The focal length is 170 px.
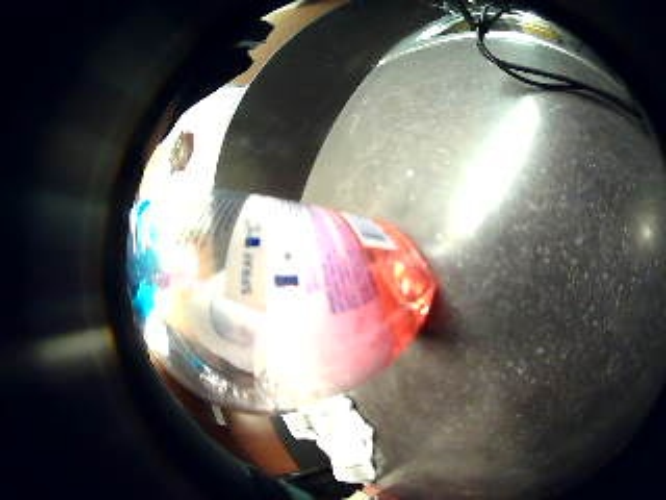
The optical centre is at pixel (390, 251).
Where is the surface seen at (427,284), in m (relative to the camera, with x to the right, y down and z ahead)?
(0.019, 0.017, 0.085)

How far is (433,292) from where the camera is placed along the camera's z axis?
0.283 feet

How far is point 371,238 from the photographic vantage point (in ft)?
0.241

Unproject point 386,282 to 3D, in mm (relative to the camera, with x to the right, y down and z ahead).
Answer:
(-2, 12, 67)

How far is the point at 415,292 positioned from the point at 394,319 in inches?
0.71

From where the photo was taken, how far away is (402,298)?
71 millimetres

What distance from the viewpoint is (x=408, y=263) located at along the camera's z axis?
3.24 inches

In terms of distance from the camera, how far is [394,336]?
2.53 inches

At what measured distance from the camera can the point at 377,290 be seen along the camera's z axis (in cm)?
6.2

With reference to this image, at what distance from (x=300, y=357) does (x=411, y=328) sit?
52 mm

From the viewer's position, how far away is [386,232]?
0.286 feet

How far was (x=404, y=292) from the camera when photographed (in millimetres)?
73

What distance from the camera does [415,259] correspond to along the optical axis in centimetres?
8.7

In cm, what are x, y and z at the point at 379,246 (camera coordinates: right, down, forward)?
(-0.5, -0.2, 7.4)
